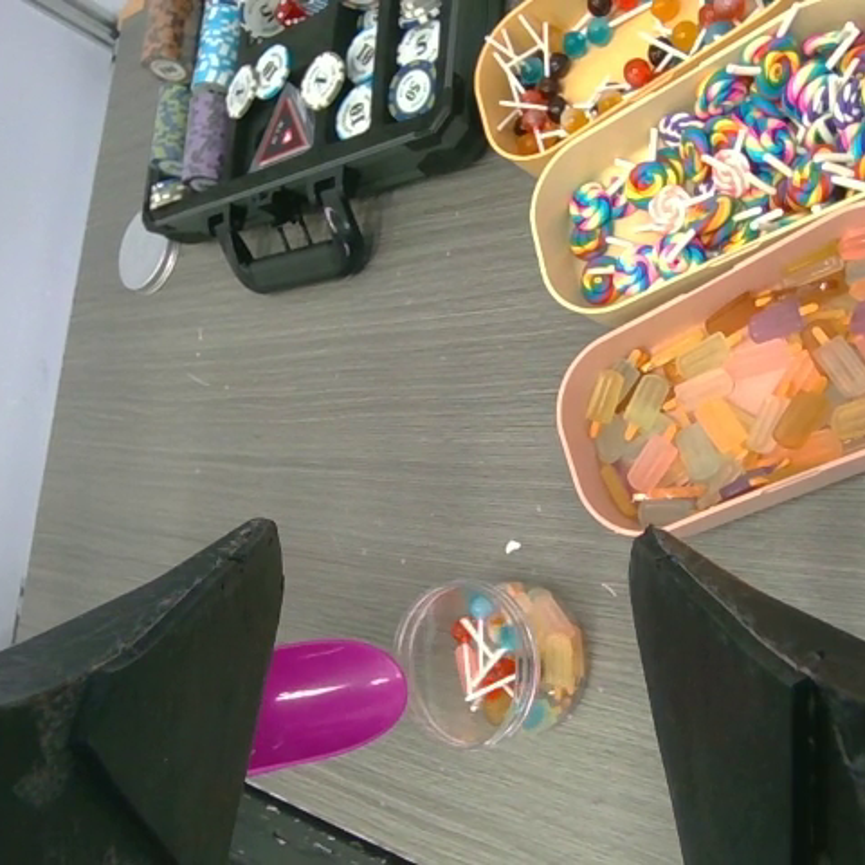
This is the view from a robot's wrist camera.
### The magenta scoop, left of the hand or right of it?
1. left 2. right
1.

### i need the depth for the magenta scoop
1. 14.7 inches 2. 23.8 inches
1.

